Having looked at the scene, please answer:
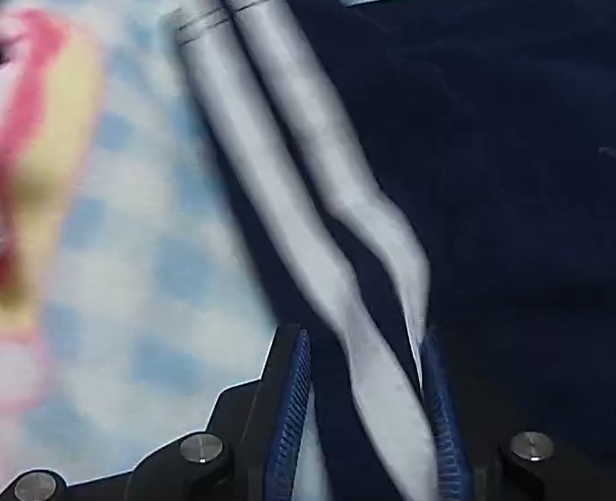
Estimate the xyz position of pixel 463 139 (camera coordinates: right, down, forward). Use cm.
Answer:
(4.7, -3.3, 16.3)

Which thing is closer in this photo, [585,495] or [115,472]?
[585,495]

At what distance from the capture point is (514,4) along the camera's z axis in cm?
21.8

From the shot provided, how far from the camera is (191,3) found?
18.0cm

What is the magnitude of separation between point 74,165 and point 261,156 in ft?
0.172

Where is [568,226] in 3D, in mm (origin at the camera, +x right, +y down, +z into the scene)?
(76, -6, 151)

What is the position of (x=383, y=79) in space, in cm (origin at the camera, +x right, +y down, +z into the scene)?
(2.4, -5.4, 17.1)

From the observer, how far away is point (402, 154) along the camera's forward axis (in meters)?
0.159

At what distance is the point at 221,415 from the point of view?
9.0cm

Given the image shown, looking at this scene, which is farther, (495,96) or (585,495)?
(495,96)

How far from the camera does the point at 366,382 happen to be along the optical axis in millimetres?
122

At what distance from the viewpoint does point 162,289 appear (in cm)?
13.5

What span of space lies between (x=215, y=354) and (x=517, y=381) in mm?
73

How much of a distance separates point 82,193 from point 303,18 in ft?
0.310

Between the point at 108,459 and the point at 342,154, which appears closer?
the point at 108,459

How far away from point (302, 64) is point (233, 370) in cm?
9.6

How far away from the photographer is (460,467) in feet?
0.243

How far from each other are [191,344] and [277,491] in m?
0.059

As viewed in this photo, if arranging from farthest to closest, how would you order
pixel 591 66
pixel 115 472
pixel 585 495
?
pixel 591 66 → pixel 115 472 → pixel 585 495

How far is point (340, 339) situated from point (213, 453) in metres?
0.055

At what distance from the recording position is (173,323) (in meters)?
0.132

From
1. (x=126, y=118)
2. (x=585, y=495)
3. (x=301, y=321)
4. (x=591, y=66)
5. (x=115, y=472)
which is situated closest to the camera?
(x=585, y=495)

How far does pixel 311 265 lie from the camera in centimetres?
13.9
